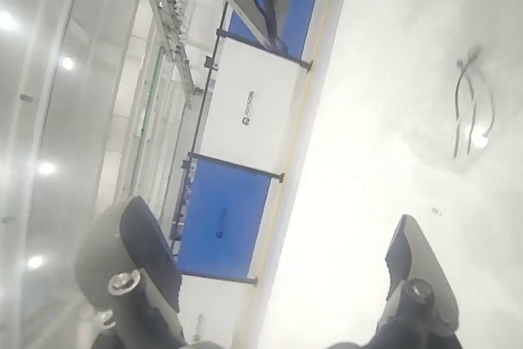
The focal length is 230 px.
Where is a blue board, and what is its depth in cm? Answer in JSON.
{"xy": [228, 197], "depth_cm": 273.5}
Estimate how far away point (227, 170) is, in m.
2.689
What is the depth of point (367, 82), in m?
0.393
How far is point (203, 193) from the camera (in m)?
2.675
